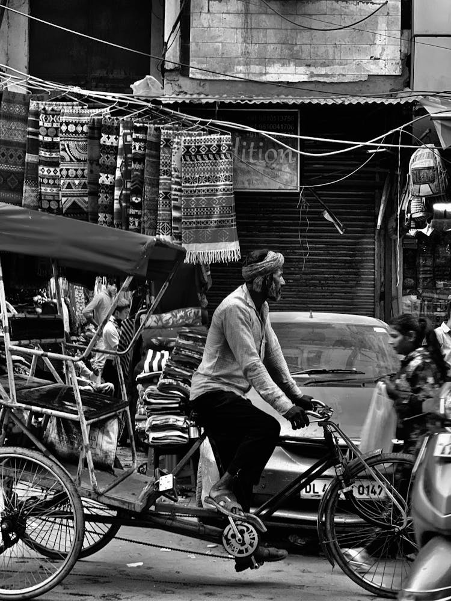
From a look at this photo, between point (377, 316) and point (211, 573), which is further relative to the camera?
point (377, 316)

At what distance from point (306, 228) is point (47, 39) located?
4676 millimetres

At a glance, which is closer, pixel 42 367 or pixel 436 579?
pixel 436 579

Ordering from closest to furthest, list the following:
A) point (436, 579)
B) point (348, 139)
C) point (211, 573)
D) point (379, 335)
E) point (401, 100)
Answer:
point (436, 579) → point (211, 573) → point (379, 335) → point (401, 100) → point (348, 139)

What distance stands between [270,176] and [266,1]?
103 inches

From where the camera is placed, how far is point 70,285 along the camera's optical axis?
10.7 metres

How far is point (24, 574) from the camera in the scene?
4.87 meters

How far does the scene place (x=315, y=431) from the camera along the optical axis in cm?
566

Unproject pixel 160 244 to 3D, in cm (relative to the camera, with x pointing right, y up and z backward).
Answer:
(-36, 31, -481)

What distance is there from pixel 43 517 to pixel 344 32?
832cm

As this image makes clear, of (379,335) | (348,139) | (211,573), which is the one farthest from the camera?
(348,139)

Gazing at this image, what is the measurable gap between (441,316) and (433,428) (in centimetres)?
750

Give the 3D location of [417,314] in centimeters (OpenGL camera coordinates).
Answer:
(244, -17, -1092)

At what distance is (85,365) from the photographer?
977cm

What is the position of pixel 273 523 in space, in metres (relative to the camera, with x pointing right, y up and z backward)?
(0.28, -1.31, -5.04)

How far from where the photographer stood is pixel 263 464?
4836mm

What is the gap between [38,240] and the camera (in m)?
4.50

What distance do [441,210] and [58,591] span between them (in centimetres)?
615

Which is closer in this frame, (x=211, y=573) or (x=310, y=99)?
(x=211, y=573)

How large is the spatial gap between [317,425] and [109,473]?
1.53 m

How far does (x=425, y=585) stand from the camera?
9.09 feet

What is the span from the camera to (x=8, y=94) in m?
9.18

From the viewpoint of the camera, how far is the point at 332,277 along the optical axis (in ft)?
36.4
